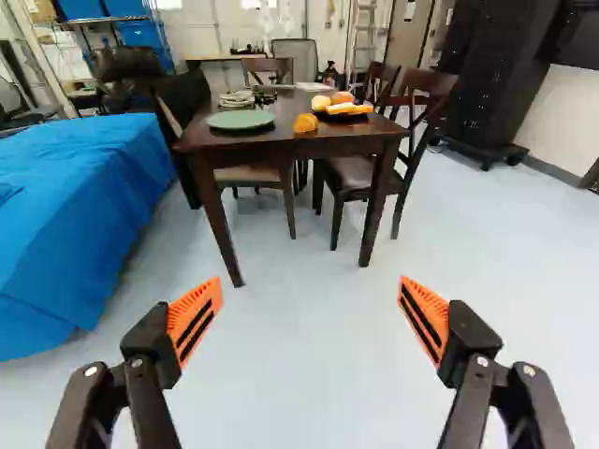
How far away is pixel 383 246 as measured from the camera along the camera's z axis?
1349 millimetres

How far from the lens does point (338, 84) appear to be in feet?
14.431

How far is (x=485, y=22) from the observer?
1.884 meters

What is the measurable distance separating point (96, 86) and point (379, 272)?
3.702 m

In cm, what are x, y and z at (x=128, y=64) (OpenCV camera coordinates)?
(-207.9, -196.7, 249.8)

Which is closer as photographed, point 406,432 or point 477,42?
point 406,432

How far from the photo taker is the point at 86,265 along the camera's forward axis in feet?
2.933

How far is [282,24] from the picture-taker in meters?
3.493

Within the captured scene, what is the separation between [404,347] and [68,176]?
1595 mm

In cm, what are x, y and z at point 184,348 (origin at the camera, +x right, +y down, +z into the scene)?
(-7.2, 6.6, 12.9)

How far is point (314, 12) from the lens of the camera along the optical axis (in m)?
3.651

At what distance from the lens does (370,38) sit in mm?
4149

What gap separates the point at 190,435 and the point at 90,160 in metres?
1.257

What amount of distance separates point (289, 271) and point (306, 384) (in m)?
0.529

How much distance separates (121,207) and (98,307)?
495 mm

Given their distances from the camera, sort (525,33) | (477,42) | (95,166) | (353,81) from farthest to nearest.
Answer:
(353,81), (477,42), (525,33), (95,166)

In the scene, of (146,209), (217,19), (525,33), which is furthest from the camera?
(217,19)

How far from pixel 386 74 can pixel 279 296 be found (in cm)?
136.9

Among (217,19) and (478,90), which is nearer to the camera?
(478,90)

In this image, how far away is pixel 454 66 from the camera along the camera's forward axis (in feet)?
8.002

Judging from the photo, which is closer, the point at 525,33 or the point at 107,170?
the point at 107,170

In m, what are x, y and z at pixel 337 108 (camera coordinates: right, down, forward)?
(0.112, -0.501, 0.883)

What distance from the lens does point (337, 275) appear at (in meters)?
1.178
